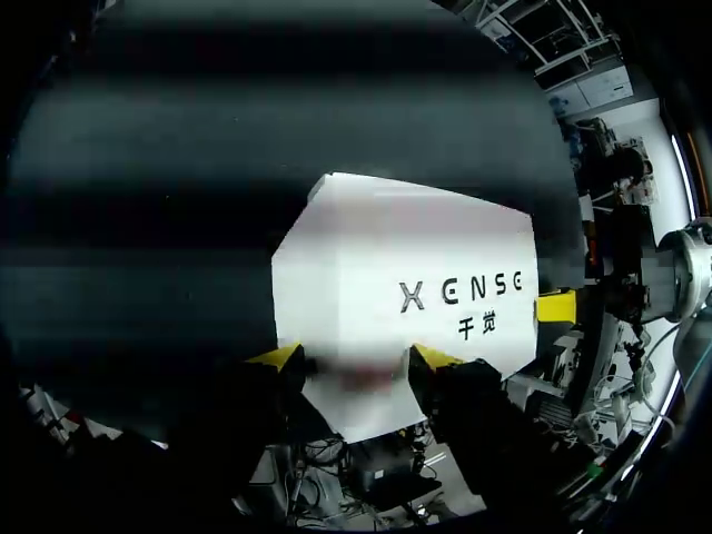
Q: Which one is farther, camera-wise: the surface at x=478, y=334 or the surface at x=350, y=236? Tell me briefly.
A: It would be the surface at x=478, y=334.
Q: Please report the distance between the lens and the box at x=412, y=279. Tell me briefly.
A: Roughly 11.6 centimetres.
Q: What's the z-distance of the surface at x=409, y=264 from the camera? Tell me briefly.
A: Depth: 11.6 centimetres.
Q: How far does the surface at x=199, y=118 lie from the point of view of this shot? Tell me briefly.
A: Somewhere near 11.4 centimetres.
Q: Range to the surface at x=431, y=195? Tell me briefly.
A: 12.4 centimetres from the camera.
